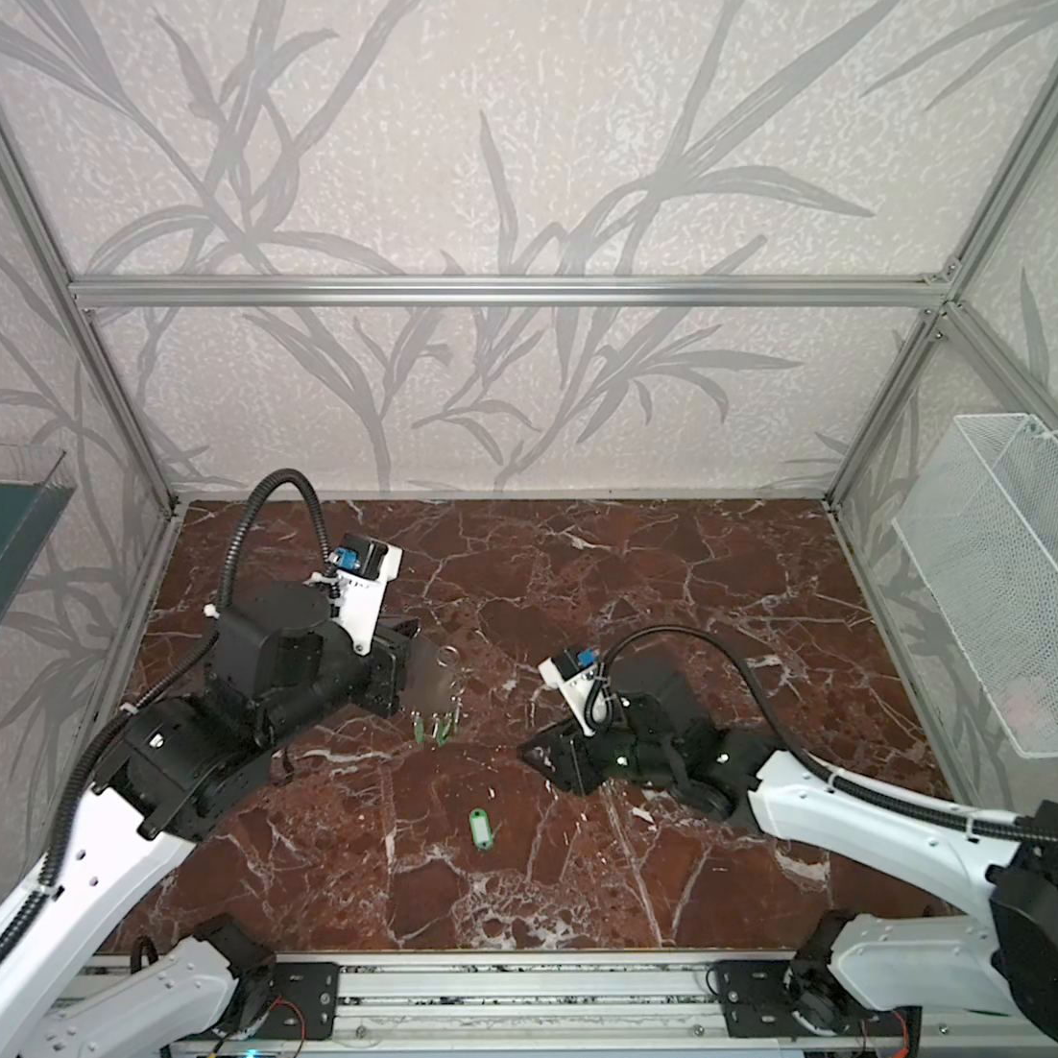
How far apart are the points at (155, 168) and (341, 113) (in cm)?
24.1
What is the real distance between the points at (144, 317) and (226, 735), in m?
0.784
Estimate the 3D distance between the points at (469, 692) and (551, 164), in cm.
69.4
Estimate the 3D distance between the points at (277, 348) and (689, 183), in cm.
61.2
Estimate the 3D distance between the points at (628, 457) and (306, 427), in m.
0.555
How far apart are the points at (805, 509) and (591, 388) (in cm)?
44.5
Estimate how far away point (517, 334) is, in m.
1.054
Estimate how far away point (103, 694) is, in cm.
104.7
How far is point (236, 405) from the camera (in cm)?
114.2
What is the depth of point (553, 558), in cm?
116.1
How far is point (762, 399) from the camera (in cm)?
114.7
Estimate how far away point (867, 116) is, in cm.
83.1
